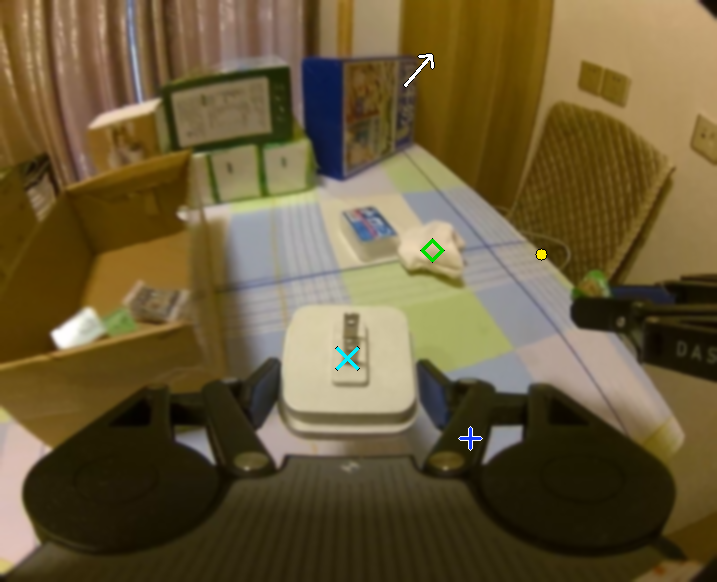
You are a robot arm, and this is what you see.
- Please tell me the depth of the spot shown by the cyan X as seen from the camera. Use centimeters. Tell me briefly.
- 13.2 centimeters from the camera.
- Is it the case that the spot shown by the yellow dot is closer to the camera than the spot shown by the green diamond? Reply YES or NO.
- NO
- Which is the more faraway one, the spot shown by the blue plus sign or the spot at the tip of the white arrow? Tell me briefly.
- I'd go with the spot at the tip of the white arrow.
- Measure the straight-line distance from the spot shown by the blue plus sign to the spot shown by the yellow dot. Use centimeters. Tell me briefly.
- I'd say 47.7 centimeters.
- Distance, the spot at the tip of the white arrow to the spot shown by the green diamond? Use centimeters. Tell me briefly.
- 58.8 centimeters
